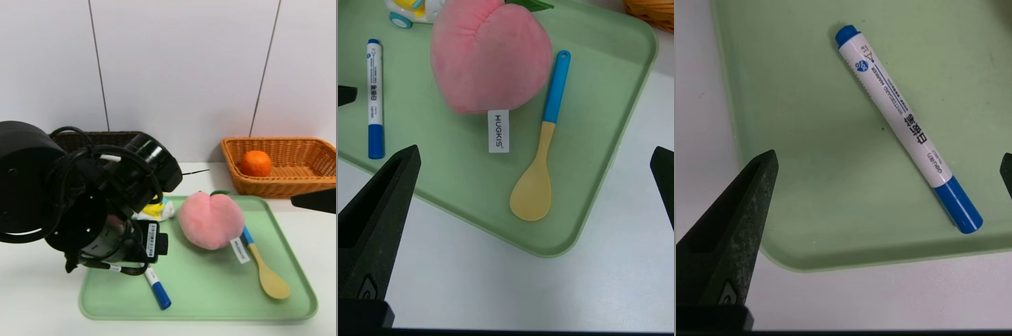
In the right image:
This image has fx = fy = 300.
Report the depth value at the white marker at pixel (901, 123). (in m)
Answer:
Around 0.175 m.
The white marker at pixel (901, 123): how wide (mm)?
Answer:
Close to 14 mm.
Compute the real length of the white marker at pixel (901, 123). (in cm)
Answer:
14.6 cm or so.
